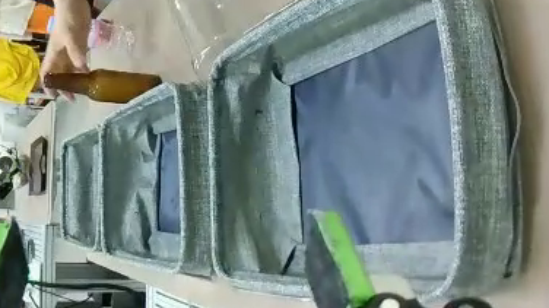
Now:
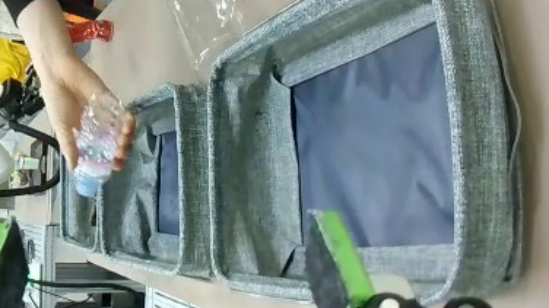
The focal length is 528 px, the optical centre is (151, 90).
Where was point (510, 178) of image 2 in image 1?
[510, 175]
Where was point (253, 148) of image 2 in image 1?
[253, 146]
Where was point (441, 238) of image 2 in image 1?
[442, 235]
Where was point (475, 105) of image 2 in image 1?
[475, 102]
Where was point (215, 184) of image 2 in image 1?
[216, 182]
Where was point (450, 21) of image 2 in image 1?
[450, 19]
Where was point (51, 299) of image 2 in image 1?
[52, 299]
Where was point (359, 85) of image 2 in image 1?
[360, 83]
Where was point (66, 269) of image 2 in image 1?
[66, 268]
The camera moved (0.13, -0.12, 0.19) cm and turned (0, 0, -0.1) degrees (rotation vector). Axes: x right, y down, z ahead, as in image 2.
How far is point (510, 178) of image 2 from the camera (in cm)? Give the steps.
Match in image 1: (510, 175)
Lens distortion: too large to triangulate
Depth by eye ≈ 25.8 cm
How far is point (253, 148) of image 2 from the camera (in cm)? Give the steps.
Match in image 1: (253, 146)
Lens distortion: small
With the camera's turn undone = (253, 146) rotated by (0, 0, 0.1) degrees = (253, 146)
Shift in y = 146 - 148 = -2 px, too small to triangulate
Depth by eye ≈ 53.5 cm
